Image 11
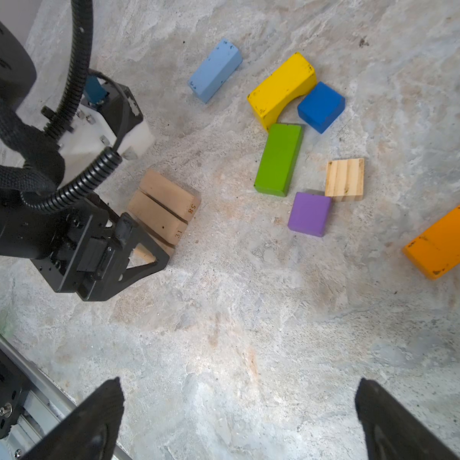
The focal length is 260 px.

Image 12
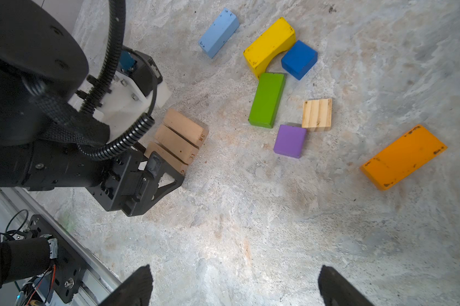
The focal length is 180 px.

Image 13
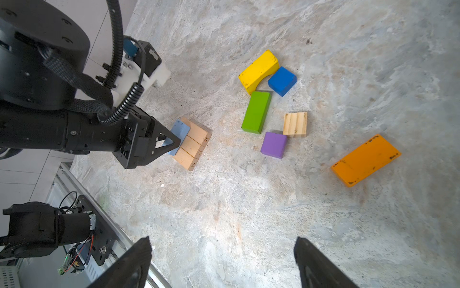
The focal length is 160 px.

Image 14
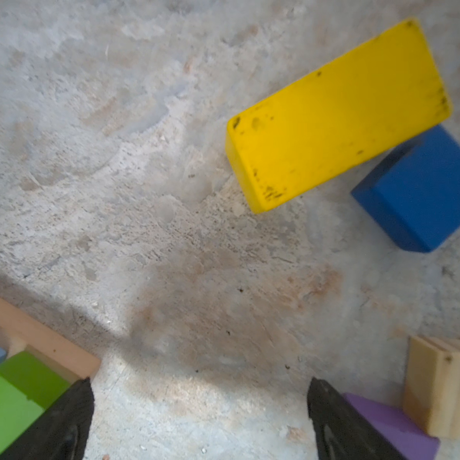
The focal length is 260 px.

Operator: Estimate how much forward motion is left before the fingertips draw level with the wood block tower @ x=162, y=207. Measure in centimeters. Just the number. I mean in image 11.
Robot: 20.8
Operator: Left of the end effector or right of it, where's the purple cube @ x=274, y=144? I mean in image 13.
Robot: right
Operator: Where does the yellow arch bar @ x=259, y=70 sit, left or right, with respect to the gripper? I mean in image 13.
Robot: right
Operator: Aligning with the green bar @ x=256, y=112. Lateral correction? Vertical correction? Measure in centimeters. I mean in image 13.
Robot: right 5.8; up 3.0
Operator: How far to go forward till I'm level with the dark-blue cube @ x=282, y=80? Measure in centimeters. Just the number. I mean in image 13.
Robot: 20.1
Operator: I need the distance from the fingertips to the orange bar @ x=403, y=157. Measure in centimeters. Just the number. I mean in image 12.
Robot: 18.4
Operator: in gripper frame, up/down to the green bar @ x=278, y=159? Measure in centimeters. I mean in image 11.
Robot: up 4.9
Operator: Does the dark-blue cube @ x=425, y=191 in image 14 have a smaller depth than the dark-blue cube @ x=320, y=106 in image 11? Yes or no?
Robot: yes
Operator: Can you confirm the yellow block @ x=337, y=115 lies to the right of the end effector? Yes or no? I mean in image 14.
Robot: yes
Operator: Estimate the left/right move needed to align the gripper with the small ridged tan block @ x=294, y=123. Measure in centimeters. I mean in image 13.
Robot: right 10.4
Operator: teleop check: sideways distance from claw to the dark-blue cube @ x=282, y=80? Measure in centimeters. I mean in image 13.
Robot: right 9.4
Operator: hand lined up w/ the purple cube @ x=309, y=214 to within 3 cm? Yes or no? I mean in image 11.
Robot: no
